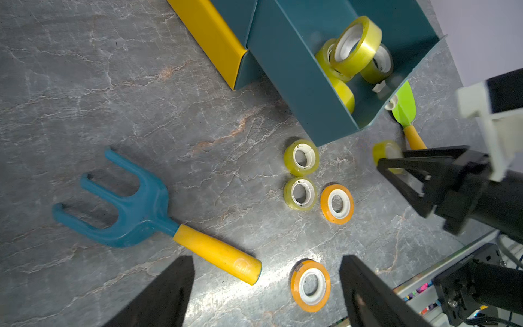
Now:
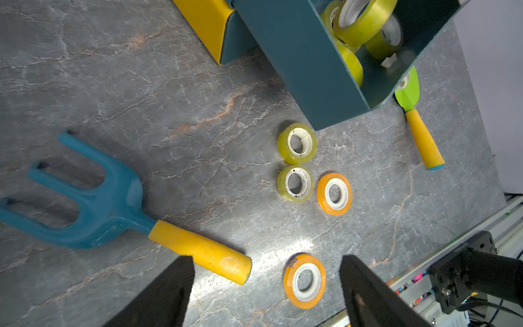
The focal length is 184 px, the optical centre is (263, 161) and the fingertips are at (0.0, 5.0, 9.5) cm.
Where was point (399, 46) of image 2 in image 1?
[390, 72]
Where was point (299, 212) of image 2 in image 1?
[304, 220]
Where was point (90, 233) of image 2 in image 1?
[126, 234]
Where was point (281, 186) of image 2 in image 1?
[288, 196]
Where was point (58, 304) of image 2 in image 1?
[96, 296]
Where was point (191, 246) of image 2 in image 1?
[209, 248]
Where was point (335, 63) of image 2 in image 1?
[328, 93]
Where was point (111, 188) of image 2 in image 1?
[143, 196]
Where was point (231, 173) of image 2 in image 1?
[242, 184]
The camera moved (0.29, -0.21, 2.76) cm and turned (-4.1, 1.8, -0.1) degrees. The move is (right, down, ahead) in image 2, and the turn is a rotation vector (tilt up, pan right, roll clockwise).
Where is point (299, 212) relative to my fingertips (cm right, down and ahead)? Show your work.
Match in image 1: (304, 220)
Lens distortion: small
Without the rotation = (304, 220) rotated by (4.1, -1.8, 0.1) degrees = (297, 206)
Parallax in y = 206 - 212 = -6 px, too small to triangulate
Estimated depth ≈ 23.6 cm
Right of the camera ≈ 4.6 cm
Down from the camera ≈ 6.2 cm
From the fingertips = (right, down, depth) - fingertips = (4.6, 6.2, 23.6) - (0.0, 5.0, 9.5) = (4.6, 1.2, 14.1) cm
Is that point where the fingertips would close? no
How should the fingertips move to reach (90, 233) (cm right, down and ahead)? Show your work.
Match in image 1: (126, 234)
Lens distortion: small
Without the rotation = (126, 234) rotated by (4.1, -1.8, 0.1) degrees = (120, 220)
Parallax in x = 120 - 90 = 30 px
Pixels from centre = 120 - 263 = -143 px
Depth = (focal length * move right - pixels from centre * move ahead) / parallax = (184 * 0.29 - (-143) * 2.76) / 30 = (53.36 - (-394.68)) / 30 = 448.04 / 30 = 14.9 cm
Right of the camera ≈ -14.1 cm
Down from the camera ≈ 5.5 cm
From the fingertips = (right, down, depth) - fingertips = (-14.1, 5.5, 14.9) - (0.0, 5.0, 9.5) = (-14.1, 0.5, 5.4) cm
Is that point where the fingertips would close? no
